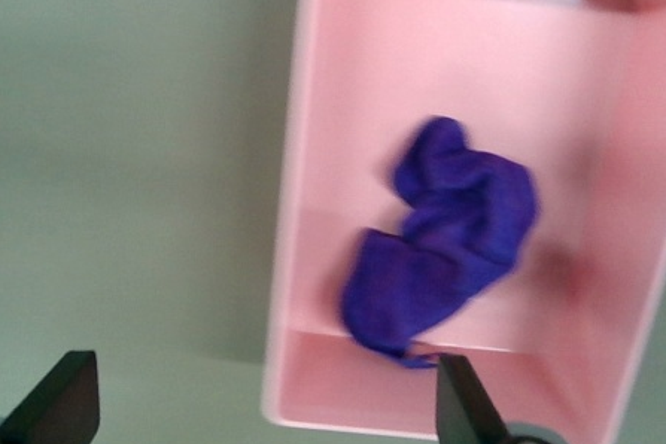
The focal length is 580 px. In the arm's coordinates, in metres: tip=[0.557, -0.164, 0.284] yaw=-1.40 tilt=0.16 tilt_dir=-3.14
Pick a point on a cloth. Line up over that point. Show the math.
Cloth: at (473, 200)
Going straight down, the gripper lands at: (299, 170)
Gap right in the picture ≈ 0.122 m
Gap up in the picture ≈ -0.039 m
Picture right, in the arm's axes = (cos(yaw), sin(yaw)) = (cos(-1.40), sin(-1.40)) = (0.170, -0.985)
Picture up, in the arm's axes = (-sin(yaw), cos(yaw)) = (0.985, 0.170)
Move = gap right * picture right + gap up * picture up = 0.122 * (0.170, -0.985) + (-0.039) * (0.985, 0.170) = (-0.018, -0.127) m
Goal = tip + move = (0.557, -0.164) + (-0.018, -0.127) = (0.539, -0.291) m
Distance to move = sqrt((-0.018)^2 + (-0.127)^2) = 0.128 m
Lined up already (within 0.02 m)? 0.128 >= 0.02, so no
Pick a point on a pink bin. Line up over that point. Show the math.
Pink bin: at (584, 72)
Going straight down, the gripper lands at: (299, 170)
Gap right in the picture ≈ 0.209 m
Gap up in the picture ≈ 0.046 m
Picture right, in the arm's axes = (cos(yaw), sin(yaw)) = (cos(-1.40), sin(-1.40)) = (0.170, -0.985)
Picture up, in the arm's axes = (-sin(yaw), cos(yaw)) = (0.985, 0.170)
Move = gap right * picture right + gap up * picture up = 0.209 * (0.170, -0.985) + 0.046 * (0.985, 0.170) = (0.081, -0.198) m
Goal = tip + move = (0.557, -0.164) + (0.081, -0.198) = (0.638, -0.362) m
Distance to move = sqrt(0.081^2 + (-0.198)^2) = 0.214 m
Lined up already (within 0.02 m)? 0.214 >= 0.02, so no
